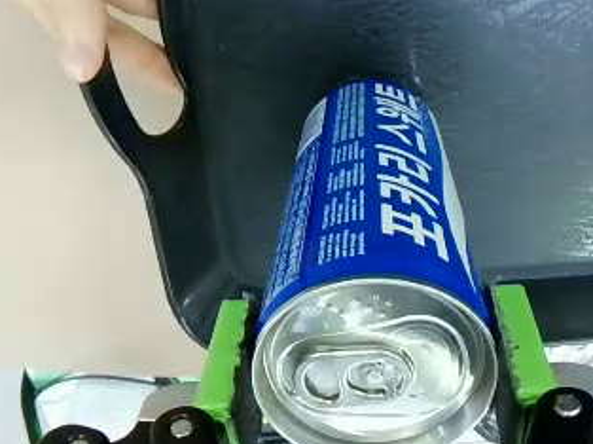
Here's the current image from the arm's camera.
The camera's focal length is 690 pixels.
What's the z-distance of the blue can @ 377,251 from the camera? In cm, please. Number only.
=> 13.7
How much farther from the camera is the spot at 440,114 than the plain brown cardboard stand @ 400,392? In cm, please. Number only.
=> no plain brown cardboard stand in this image
